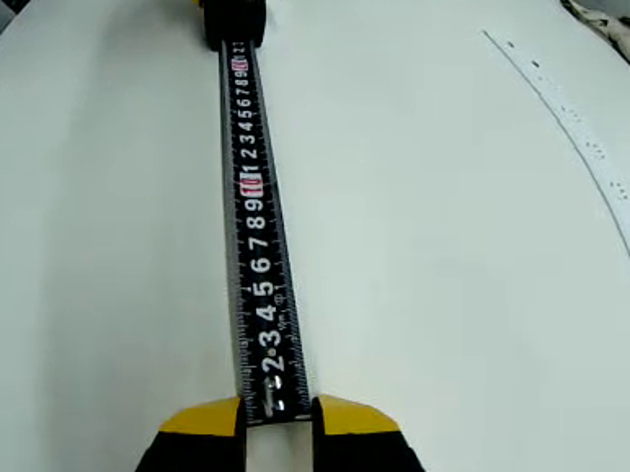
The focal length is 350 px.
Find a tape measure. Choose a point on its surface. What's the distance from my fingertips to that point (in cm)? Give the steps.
Where the fingertips would meet: pixel (293, 394), depth: about 12.5 cm
Tape measure: pixel (273, 381), depth: about 11.5 cm
Ahead = object depth - fingertip depth = 11.5 - 12.5 = -1.0 cm
Right of the fingertips: about -0.7 cm
Down from the fingertips: about -1.0 cm
Total distance = sqrt(ahead^2 + right^2 + down^2) = sqrt((-1.0)^2 + (-0.7)^2 + (-1.0)^2) = 1.6 cm
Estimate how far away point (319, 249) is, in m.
0.157
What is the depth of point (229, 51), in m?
0.210
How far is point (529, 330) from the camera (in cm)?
14.0
